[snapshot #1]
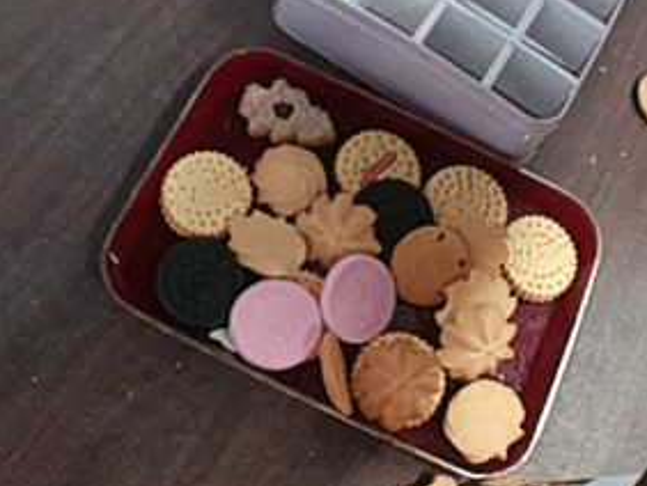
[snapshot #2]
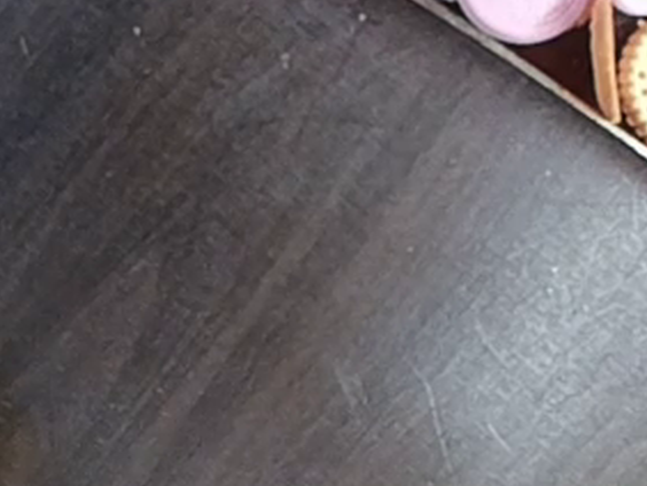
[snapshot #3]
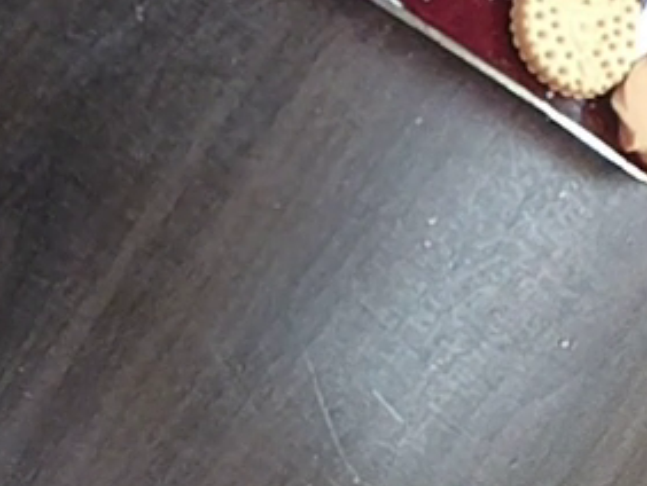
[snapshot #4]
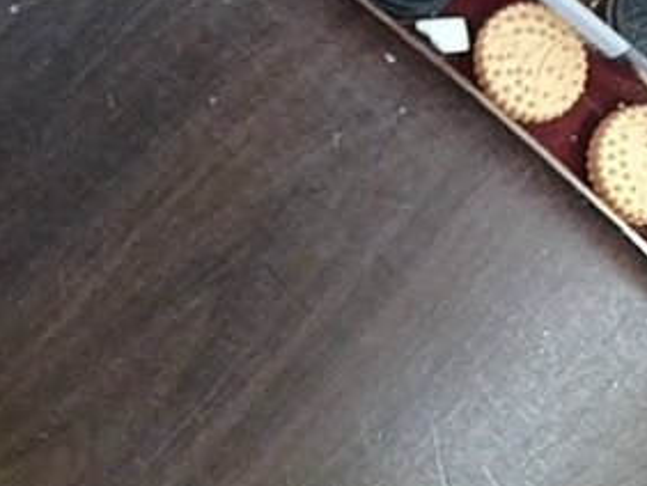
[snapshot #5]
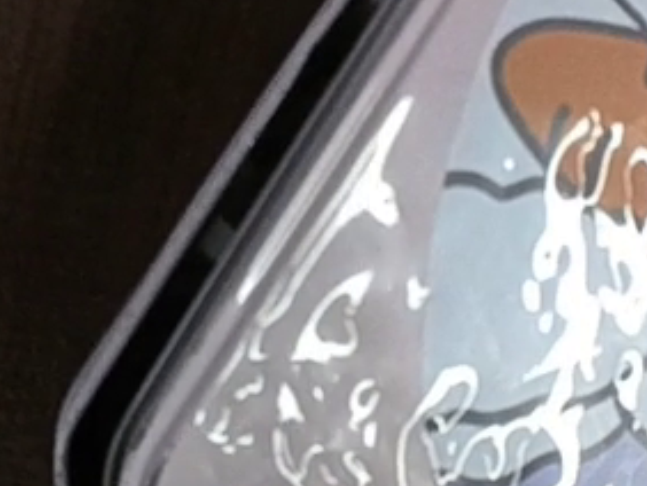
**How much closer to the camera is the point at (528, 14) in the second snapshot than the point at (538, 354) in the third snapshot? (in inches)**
1.6 inches.

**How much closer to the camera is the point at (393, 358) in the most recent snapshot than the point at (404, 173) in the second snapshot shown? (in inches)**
6.4 inches.

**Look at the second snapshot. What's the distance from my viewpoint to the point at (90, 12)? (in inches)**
About 9.5 inches.

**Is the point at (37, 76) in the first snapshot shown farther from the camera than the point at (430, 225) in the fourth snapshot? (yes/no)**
Yes.

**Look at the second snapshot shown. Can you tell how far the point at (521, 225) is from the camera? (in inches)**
About 10.0 inches.

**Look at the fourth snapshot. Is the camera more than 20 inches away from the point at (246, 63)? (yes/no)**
No.

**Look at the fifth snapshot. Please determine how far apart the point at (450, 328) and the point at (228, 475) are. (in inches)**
About 1.2 inches.

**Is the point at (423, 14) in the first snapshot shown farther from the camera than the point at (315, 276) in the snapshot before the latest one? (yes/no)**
Yes.

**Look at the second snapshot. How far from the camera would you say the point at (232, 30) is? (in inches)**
About 9.5 inches.

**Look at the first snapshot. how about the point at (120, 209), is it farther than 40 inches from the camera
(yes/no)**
No.

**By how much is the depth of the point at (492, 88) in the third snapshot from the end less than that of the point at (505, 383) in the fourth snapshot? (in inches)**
2.0 inches.

